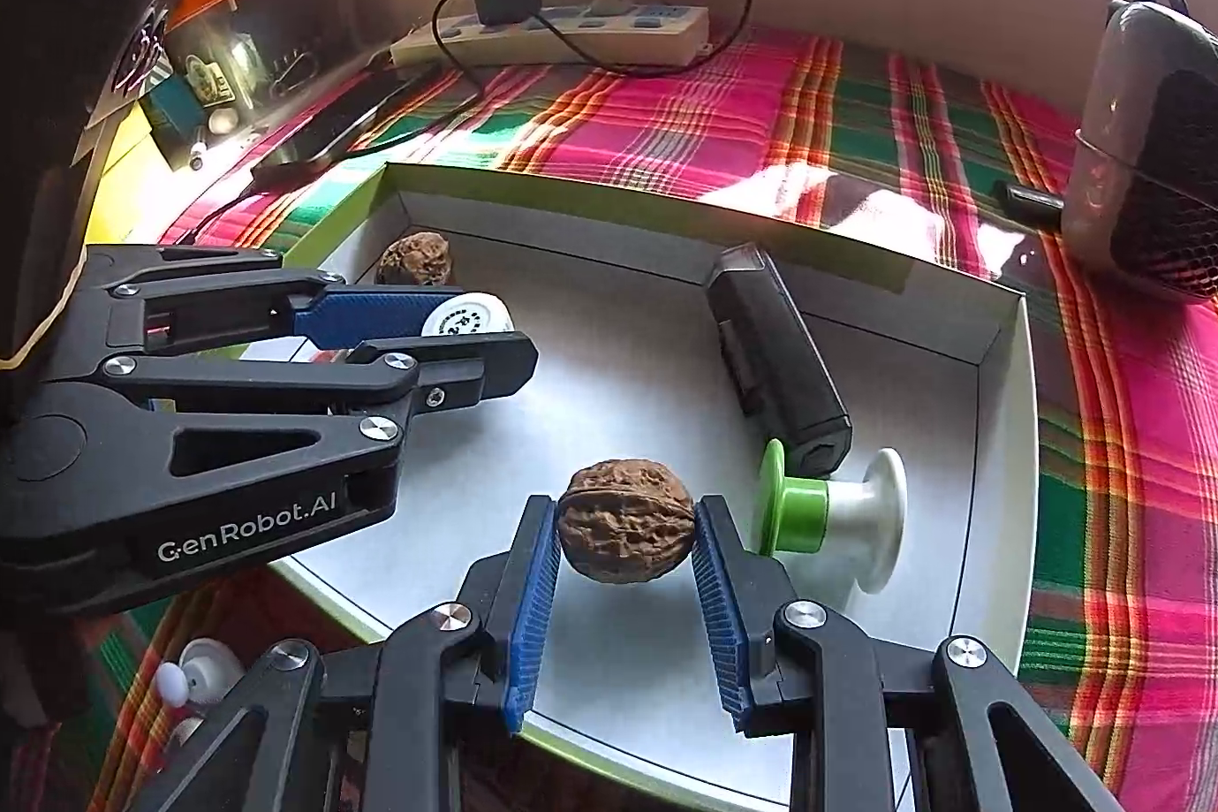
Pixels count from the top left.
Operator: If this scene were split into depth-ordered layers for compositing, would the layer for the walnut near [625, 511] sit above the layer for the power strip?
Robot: Yes.
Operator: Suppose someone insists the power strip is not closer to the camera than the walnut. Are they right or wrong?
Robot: Right.
